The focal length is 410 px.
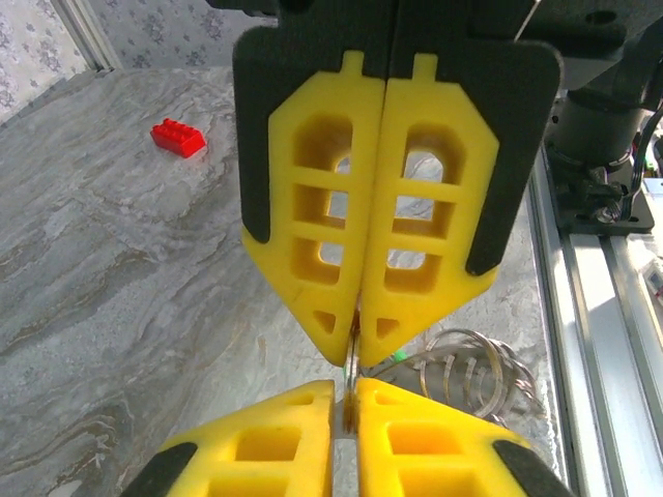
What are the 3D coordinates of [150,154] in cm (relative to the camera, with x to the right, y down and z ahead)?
(-22.7, -11.5, 49.4)

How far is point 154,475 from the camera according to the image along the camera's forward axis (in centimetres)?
5.7

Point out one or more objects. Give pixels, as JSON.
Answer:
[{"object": "keyring", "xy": [353, 370]}]

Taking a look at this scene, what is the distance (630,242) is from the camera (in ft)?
1.045

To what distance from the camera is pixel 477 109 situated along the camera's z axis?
0.064 meters

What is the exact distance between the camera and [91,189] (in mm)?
462

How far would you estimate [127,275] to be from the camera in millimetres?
364

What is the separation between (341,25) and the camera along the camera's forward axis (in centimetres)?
6.2

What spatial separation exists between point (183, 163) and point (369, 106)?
0.453m

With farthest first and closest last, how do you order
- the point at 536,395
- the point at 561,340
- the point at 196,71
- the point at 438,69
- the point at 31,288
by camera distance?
the point at 196,71 > the point at 31,288 > the point at 561,340 > the point at 536,395 > the point at 438,69

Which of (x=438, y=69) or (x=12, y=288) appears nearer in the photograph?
(x=438, y=69)

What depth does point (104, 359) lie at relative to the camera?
1.015 feet

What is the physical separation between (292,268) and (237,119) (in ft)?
0.101

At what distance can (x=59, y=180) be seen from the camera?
1.587 ft

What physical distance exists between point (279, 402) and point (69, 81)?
0.813m

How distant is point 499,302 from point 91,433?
0.299 metres

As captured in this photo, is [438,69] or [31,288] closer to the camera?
[438,69]

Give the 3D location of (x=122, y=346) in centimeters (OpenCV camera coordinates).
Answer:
(-16.7, 7.6, 31.5)
